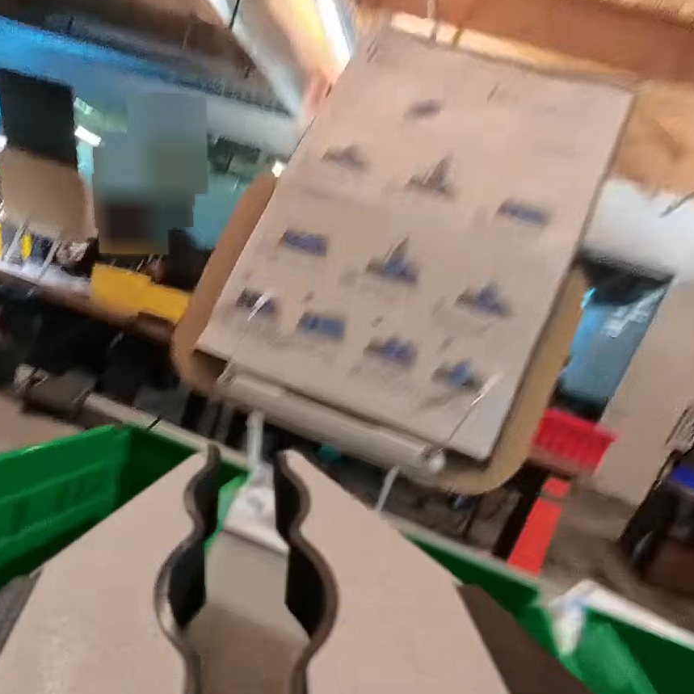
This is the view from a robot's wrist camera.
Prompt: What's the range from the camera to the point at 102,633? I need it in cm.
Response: 7.4 cm

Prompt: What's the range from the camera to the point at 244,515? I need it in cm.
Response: 65.0 cm

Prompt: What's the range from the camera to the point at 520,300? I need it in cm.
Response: 63.7 cm

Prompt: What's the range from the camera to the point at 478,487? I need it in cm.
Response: 57.3 cm

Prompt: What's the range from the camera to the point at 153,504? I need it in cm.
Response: 10.4 cm

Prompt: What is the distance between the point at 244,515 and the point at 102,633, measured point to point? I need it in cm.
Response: 59.9 cm

